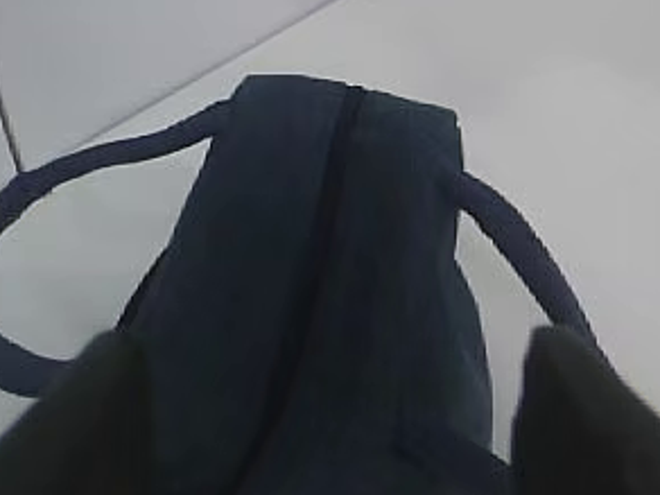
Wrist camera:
Q1. For my depth test, please say which of the surface at <342, 188> and the surface at <475, 159> is the farther object.
A1. The surface at <475, 159> lies farther out.

Q2. Guess how far the surface at <148, 193> is from the lens. Roughly is fine.
A2. Its depth is about 631 mm.

Q3. If you stretched a string from the surface at <313, 39> straight to the surface at <50, 439>, how long would it be? Roughly is fine.
A3. ~637 mm

Q4. Find which of the surface at <313, 39> and the surface at <317, 188> lies farther from the camera.
A4. The surface at <313, 39> is farther.

Q5. distance from camera to the surface at <50, 439>? Roughly is fine.
A5. Maybe 94 mm.

Q6. quick q: the surface at <387, 105> under 790 mm from the cam? Return a boolean.
A6. true

Q7. If you stretched a string from the surface at <475, 159> straight to the surface at <148, 193>, how long would it be? Roughly is fine.
A7. Somewhere around 190 mm.

